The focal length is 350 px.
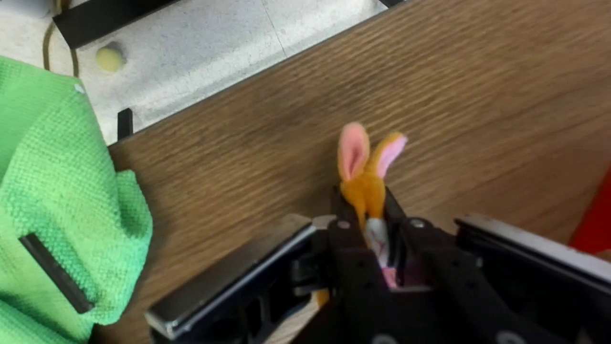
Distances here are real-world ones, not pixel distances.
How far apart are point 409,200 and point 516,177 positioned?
0.065 meters

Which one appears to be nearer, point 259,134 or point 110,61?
point 259,134

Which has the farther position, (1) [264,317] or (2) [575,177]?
(2) [575,177]

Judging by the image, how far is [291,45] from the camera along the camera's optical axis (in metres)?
0.827

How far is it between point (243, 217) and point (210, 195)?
22mm

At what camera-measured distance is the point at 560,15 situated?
0.183 m

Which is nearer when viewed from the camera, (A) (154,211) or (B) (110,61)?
(A) (154,211)

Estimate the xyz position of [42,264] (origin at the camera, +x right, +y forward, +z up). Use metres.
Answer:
(-0.130, 0.173, -0.045)

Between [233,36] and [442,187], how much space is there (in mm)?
726

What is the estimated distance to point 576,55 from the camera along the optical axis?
0.190 metres

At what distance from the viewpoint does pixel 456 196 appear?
209 millimetres

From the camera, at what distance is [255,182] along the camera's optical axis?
0.640 ft

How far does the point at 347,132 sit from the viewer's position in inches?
6.91

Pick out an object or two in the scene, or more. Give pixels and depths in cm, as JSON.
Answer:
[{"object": "small rabbit-eared toy", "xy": [364, 189], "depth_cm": 15.6}]

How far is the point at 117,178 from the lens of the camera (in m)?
0.182

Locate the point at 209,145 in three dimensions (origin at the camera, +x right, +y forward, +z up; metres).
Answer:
(-0.051, 0.187, 0.015)

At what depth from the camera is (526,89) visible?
0.193 metres

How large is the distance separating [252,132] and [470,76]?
12.1cm
